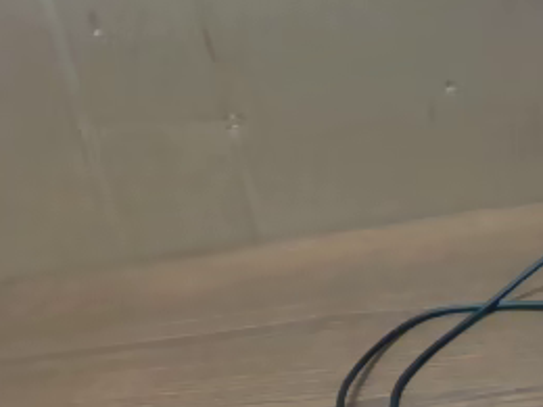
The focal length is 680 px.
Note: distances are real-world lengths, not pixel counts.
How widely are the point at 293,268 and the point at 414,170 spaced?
0.450 feet

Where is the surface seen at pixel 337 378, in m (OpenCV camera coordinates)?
(0.042, 0.111, 0.422)

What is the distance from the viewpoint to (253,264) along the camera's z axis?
610mm

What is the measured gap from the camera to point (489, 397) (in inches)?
14.64

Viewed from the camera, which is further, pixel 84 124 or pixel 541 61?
pixel 84 124

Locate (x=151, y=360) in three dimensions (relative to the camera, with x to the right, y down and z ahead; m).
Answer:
(-0.090, 0.117, 0.498)

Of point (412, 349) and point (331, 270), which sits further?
point (331, 270)

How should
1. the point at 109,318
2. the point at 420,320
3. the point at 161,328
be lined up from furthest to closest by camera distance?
the point at 109,318, the point at 161,328, the point at 420,320

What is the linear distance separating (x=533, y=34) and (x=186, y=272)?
35.6 centimetres

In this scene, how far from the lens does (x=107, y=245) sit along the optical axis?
2.256 ft

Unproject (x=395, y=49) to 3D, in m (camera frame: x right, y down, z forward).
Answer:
(0.101, -0.125, 0.567)

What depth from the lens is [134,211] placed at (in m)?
0.67

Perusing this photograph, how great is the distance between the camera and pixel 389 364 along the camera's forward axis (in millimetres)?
423

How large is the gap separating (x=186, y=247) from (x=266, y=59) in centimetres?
20.1

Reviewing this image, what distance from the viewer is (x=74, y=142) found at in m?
0.65

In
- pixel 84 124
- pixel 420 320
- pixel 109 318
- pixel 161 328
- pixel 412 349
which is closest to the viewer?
pixel 412 349

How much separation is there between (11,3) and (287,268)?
33.5cm

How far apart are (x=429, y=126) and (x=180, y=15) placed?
23.0 centimetres

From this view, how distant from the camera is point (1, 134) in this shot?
66.2cm

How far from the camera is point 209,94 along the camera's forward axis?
61.0 centimetres

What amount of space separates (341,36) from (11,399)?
385mm

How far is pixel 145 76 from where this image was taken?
24.20 inches

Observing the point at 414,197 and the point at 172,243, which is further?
the point at 172,243
